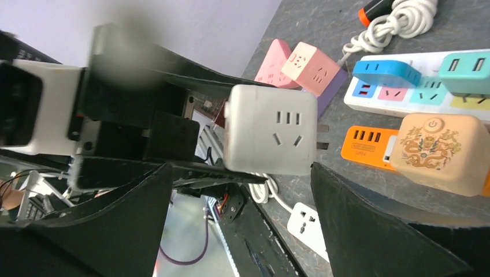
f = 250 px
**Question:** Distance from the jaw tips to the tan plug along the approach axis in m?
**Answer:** 0.04

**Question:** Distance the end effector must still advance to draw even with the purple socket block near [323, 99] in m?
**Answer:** 0.25

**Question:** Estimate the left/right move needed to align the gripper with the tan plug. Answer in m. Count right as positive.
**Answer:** 0.16

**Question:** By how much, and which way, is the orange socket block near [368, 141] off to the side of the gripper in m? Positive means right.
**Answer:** 0.16

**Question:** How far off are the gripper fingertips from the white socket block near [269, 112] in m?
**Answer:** 0.04

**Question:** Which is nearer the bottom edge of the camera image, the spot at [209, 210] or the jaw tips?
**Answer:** the spot at [209, 210]

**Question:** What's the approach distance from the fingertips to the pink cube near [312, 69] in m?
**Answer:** 0.25

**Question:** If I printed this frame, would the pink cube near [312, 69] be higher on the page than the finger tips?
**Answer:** yes

